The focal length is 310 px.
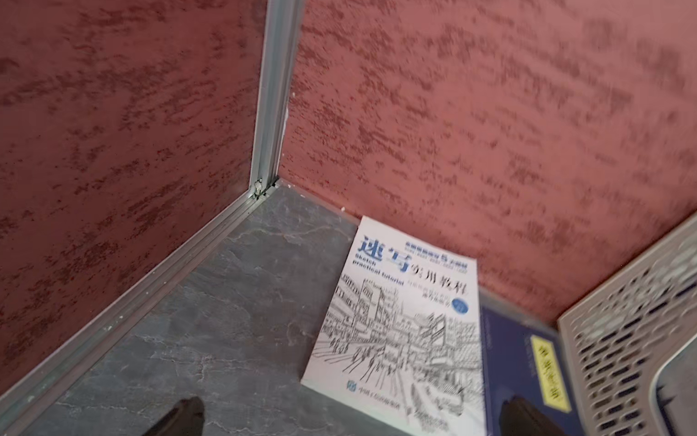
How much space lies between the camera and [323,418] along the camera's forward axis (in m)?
0.279

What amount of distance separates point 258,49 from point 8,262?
1.032 feet

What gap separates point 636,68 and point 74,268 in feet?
1.847

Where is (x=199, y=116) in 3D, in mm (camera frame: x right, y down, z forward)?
(-163, -102, 348)

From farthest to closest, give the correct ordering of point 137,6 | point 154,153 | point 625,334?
point 625,334 → point 154,153 → point 137,6

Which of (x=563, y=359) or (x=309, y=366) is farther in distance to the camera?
(x=563, y=359)

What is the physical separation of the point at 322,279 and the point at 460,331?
7.24 inches

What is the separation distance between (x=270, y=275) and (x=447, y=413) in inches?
9.45

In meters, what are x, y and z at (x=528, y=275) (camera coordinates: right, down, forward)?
(0.279, 0.084, 0.471)

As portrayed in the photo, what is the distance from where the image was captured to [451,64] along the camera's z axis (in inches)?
14.62

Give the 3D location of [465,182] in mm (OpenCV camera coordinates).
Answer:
(164, -45, 435)

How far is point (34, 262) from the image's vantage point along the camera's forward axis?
23.9 cm

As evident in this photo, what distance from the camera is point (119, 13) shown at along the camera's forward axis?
0.227 m

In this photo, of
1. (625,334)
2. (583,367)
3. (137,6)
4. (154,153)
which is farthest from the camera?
(583,367)

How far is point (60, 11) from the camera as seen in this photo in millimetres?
194

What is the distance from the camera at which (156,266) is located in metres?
0.385

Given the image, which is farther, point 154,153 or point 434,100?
point 434,100

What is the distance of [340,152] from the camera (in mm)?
482

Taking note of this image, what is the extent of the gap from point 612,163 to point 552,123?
83 mm

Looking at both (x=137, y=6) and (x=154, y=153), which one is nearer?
(x=137, y=6)

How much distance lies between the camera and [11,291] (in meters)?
0.232

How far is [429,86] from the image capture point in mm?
391

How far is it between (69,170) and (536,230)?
20.35 inches
